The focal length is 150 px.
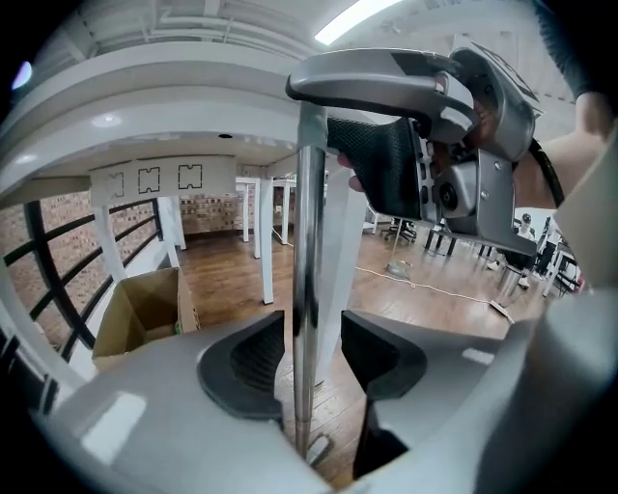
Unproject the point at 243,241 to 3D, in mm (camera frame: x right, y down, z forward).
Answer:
(-762, -57, 1576)

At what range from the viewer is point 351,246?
235mm

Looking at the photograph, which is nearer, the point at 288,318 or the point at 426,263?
the point at 288,318

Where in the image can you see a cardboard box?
(144, 304)

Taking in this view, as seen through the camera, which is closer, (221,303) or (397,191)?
(397,191)

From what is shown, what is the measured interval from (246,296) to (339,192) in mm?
826

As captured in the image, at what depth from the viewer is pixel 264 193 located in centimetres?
57.8

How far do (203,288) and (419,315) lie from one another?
139.6 cm

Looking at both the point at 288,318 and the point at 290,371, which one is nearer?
the point at 290,371

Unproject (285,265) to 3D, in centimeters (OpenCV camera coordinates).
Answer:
(-21.0, 16.0, 119.3)

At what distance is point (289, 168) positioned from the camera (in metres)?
0.39

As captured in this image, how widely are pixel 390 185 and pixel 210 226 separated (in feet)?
6.37

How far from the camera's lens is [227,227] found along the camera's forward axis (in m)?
1.68

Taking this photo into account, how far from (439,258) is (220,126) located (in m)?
2.57

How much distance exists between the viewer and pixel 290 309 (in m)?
0.76

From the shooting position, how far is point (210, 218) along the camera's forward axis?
1534 millimetres

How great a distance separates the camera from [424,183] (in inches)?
3.67

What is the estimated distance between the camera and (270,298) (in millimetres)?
771
